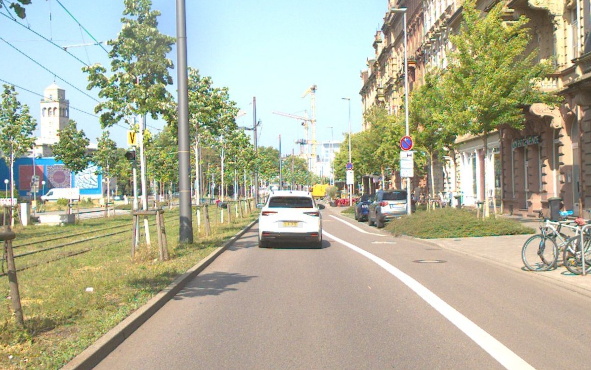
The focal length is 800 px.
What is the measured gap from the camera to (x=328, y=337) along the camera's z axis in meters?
8.61

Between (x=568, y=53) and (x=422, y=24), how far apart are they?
3675cm

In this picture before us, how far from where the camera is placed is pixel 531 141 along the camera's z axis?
3641 centimetres

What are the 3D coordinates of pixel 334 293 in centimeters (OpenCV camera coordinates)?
(60, 158, 1217)

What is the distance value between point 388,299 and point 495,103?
688 inches

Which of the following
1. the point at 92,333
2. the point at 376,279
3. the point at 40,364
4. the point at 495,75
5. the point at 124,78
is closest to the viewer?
the point at 40,364

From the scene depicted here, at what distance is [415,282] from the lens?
44.7ft

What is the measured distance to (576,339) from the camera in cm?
840

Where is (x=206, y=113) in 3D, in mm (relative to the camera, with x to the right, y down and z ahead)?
(-3033, -2353, 27422)

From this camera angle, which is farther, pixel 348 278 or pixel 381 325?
pixel 348 278

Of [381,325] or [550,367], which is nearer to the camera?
[550,367]

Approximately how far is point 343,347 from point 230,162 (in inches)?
1542

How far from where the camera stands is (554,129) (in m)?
34.8

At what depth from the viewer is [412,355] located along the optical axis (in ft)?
25.1

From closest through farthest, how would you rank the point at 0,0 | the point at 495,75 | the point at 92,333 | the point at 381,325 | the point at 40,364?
the point at 40,364 < the point at 0,0 < the point at 92,333 < the point at 381,325 < the point at 495,75

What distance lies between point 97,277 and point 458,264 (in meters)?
7.47

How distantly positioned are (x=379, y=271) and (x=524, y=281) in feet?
10.1

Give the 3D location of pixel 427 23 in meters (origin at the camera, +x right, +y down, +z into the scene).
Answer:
(10.83, -12.57, 65.38)

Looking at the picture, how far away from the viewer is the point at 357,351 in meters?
7.80

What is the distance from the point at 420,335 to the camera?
8629 mm

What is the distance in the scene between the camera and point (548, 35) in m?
34.7

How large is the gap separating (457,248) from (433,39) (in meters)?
42.6

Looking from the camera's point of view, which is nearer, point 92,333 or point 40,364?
point 40,364
